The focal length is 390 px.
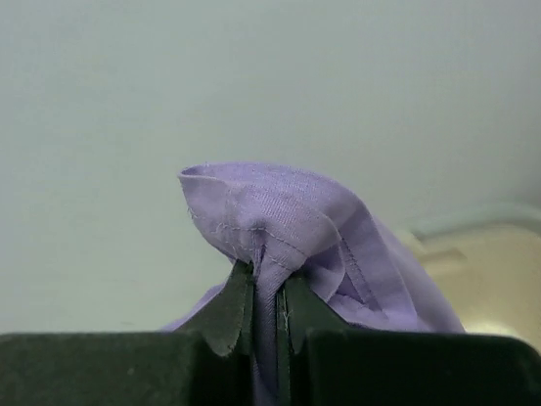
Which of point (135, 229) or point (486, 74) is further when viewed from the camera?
point (135, 229)

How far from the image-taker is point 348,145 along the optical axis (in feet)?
1.088

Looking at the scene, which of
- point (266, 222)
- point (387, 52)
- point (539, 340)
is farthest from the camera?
point (539, 340)

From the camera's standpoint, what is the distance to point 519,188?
36.7 centimetres

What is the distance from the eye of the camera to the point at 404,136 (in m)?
0.328

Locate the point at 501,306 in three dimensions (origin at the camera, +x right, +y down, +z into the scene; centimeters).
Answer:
(26.4, 11.9, 43.6)

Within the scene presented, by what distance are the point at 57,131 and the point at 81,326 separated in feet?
0.937

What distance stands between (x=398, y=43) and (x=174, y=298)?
358mm

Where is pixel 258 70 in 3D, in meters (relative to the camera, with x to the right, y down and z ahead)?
(-0.009, -0.103, 0.301)

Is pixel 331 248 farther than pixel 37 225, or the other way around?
pixel 37 225

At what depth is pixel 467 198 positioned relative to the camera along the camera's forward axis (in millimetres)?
373

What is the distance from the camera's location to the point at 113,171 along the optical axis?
34.4cm

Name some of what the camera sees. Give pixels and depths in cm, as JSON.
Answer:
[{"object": "purple shirt", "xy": [284, 213], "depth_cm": 10.8}]

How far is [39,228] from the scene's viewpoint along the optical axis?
0.384m

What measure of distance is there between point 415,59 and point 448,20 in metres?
0.033

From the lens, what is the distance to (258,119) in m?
0.320

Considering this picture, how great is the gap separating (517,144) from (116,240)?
1.281 feet

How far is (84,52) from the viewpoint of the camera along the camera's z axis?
293 millimetres
